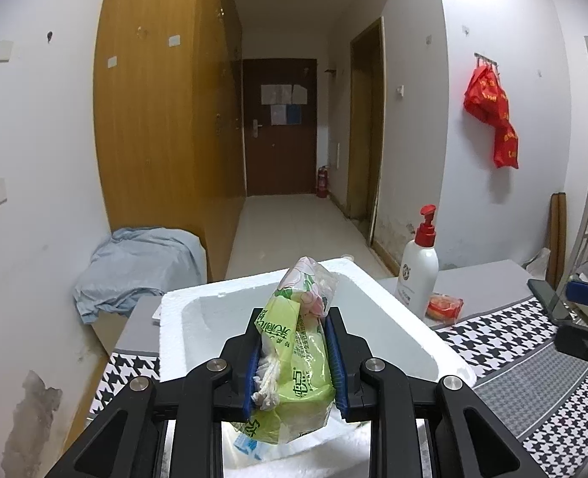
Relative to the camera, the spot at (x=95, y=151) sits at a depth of one hundred four centimetres.
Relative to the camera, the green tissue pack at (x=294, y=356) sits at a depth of nine centimetres.
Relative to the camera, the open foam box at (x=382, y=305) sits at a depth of nineteen centimetres.
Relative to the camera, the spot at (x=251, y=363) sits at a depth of eight centimetres.
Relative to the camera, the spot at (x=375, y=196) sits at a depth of two hundred sixteen centimetres.
